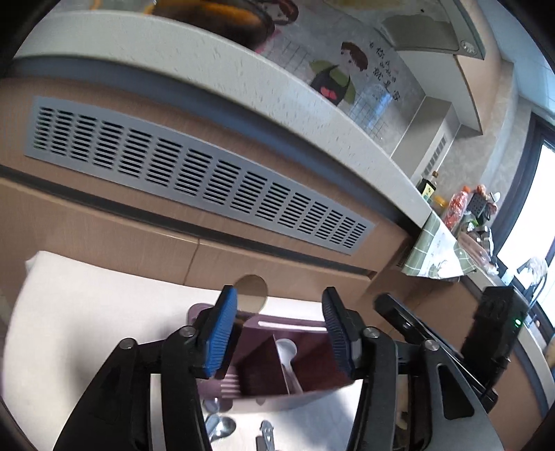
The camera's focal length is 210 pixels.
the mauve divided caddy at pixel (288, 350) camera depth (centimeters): 21.9
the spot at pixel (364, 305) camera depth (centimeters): 60.1
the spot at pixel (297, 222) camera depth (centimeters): 32.0
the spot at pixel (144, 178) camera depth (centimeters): 20.5
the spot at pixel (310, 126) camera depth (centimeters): 21.5
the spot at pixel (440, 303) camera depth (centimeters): 63.0
